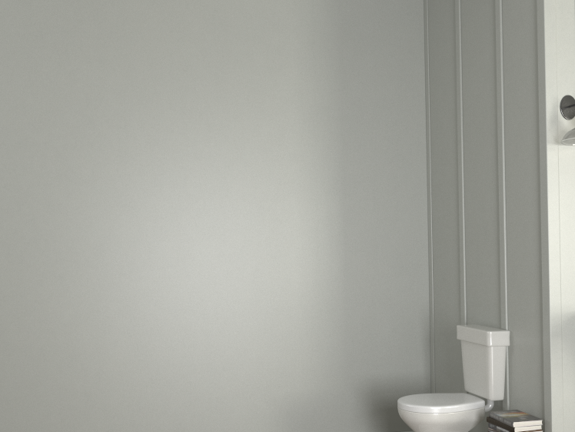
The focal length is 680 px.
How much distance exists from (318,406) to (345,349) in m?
0.37

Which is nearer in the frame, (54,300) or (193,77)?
(54,300)

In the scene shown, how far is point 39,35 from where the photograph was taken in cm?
366

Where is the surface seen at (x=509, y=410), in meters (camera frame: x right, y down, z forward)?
(1.09, 0.95, 3.31)

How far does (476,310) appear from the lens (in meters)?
3.61

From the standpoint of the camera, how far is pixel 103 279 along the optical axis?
366 centimetres

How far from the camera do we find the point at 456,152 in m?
3.85

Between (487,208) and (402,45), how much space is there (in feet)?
4.08

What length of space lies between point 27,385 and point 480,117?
2769 mm

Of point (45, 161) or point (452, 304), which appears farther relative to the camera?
point (452, 304)

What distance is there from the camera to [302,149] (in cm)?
399

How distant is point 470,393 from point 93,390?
6.71 ft

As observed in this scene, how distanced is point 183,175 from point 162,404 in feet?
4.17

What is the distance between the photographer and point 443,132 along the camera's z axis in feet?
13.1

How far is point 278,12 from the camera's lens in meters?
4.00

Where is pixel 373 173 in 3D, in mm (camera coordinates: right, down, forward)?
(514, -251, 4093)

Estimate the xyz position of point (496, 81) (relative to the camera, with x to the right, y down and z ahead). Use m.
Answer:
(1.04, -0.67, 3.43)

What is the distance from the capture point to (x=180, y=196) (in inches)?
149

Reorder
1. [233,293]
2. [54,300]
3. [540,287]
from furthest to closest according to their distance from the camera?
[233,293]
[54,300]
[540,287]

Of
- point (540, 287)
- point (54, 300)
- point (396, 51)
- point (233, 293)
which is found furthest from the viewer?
point (396, 51)

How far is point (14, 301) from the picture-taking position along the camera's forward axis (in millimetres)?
3541

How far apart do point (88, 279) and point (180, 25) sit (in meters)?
1.49

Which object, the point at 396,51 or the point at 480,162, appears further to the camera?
the point at 396,51
